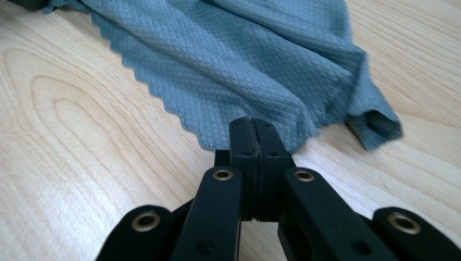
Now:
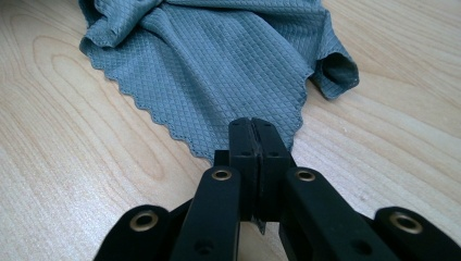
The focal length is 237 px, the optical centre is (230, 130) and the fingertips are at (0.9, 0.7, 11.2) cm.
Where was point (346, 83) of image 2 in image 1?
[386, 133]
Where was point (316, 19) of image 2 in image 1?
[351, 59]
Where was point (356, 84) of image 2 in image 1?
[398, 136]
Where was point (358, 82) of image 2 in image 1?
[401, 134]
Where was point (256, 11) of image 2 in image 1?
[281, 35]
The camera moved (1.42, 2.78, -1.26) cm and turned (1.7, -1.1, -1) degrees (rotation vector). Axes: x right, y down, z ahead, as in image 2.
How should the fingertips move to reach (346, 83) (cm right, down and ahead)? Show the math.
Same point in image 1: (386, 133)
Lens distortion: small
Without the rotation = (386, 133) rotated by (-1.7, 1.1, 1) degrees = (393, 143)
Disparity in y = 143 − 83 = 60 px
Pixels from centre = 143 − 130 = 13 px
Depth = (focal length × move down − pixels from centre × move ahead) ÷ disparity = (237 × 2.78 − 13 × (-1.26)) ÷ 60 = (658.86 − (-16.38)) ÷ 60 = 675.24 ÷ 60 = 11.3 cm
Right of the camera = (x − centre x) × depth ÷ focal length = (346 − 230) × 11.3 ÷ 237 = 5.5 cm
Down from the camera = (y − centre y) × depth ÷ focal length = (83 − 130) × 11.3 ÷ 237 = -2.2 cm
Offset = (right, down, depth) − fingertips = (5.5, -2.2, 11.3) − (0.9, 0.7, 11.2) = (4.6, -2.9, 0.1) cm
Would closing now pinch that exact spot? no
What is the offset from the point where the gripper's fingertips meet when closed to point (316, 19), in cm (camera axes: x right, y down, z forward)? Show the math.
Same point in image 1: (351, 59)
Lens distortion: small
Without the rotation = (351, 59) rotated by (-1.7, 1.1, 1) degrees = (357, 68)
Disparity in y = 68 − 19 = 49 px
Pixels from centre = 68 − 130 = -62 px
Depth = (focal length × move down − pixels from centre × move ahead) ÷ disparity = (237 × 2.78 − (-62) × (-1.26)) ÷ 49 = (658.86 − 78.12) ÷ 49 = 580.74 ÷ 49 = 11.9 cm
Right of the camera = (x − centre x) × depth ÷ focal length = (316 − 230) × 11.9 ÷ 237 = 4.3 cm
Down from the camera = (y − centre y) × depth ÷ focal length = (19 − 130) × 11.9 ÷ 237 = -5.6 cm
Offset = (right, down, depth) − fingertips = (4.3, -5.6, 11.9) − (0.9, 0.7, 11.2) = (3.4, -6.3, 0.7) cm
Would closing now pinch that exact spot? no
